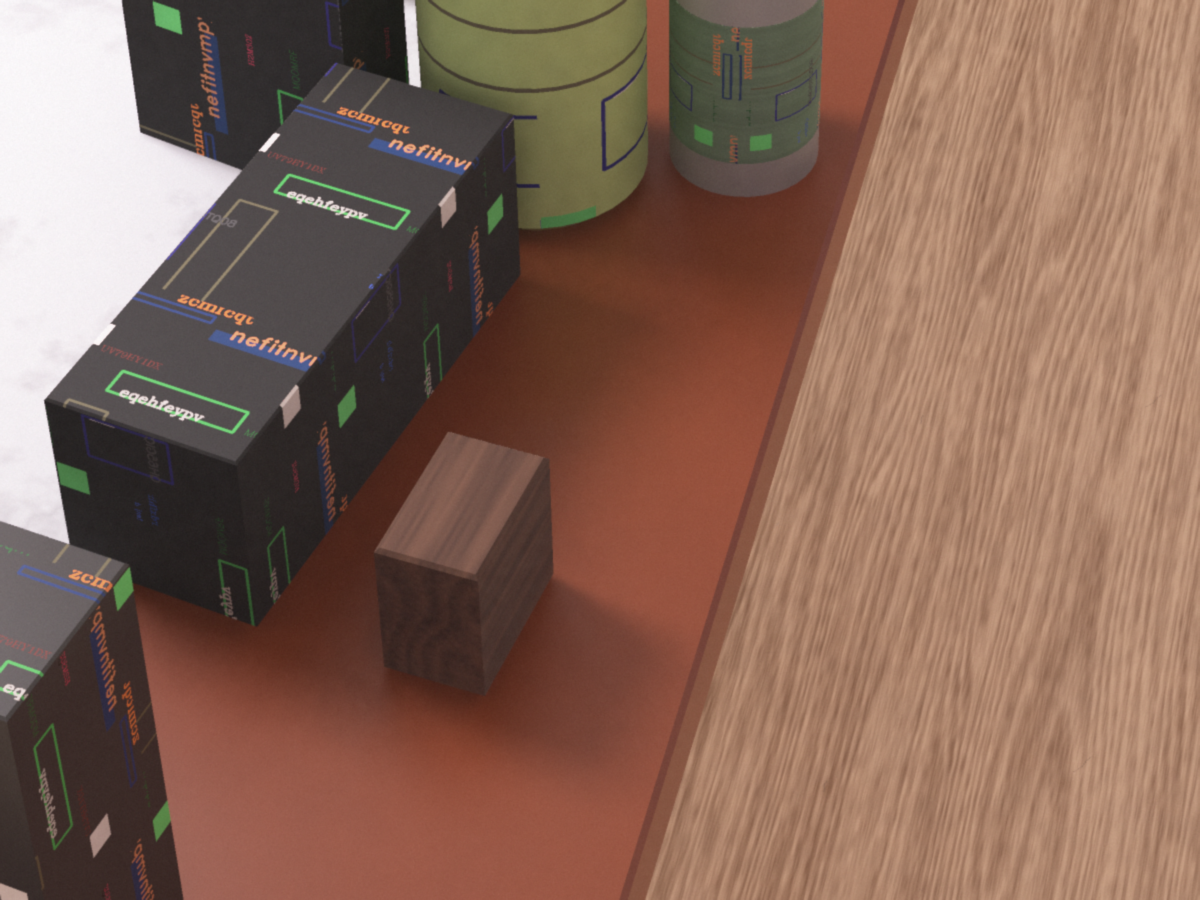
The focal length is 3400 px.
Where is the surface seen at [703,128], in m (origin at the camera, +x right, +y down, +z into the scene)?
(0.036, -0.112, 1.185)

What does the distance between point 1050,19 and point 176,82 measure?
58.87 inches

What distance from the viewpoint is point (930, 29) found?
8.506 ft

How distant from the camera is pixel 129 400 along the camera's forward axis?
1.026 meters

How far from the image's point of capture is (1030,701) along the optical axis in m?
2.102

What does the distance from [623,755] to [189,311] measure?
0.635 ft

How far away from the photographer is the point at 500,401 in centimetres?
112.8

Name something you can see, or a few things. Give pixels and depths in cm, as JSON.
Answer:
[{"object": "block", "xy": [465, 563], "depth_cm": 100.1}]

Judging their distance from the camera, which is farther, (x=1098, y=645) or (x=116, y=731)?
(x=1098, y=645)

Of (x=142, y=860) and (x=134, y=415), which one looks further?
(x=134, y=415)

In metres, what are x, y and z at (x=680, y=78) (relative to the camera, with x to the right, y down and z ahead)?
(0.028, -0.129, 1.180)

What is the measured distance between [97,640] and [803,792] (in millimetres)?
1224

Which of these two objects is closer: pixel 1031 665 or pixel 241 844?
pixel 241 844

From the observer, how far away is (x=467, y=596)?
1.004 metres

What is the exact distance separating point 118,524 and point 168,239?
0.168 metres

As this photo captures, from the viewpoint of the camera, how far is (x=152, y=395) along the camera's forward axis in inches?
40.43

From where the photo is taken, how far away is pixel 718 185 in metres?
1.200

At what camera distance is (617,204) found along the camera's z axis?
1190 millimetres
